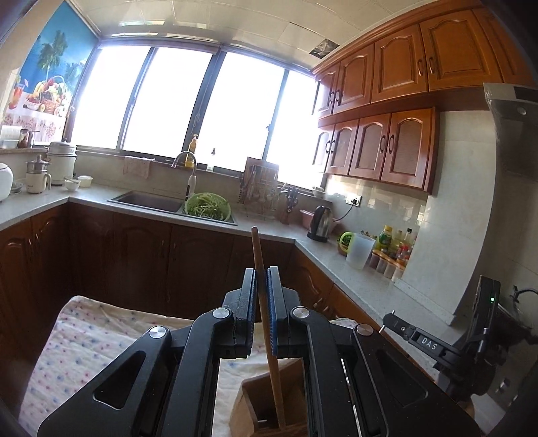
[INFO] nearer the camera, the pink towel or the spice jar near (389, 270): the spice jar
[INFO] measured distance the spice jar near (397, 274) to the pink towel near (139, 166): 180.7 centimetres
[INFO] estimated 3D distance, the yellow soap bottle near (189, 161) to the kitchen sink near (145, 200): 44.3 centimetres
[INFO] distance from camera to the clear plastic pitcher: 92.8 centimetres
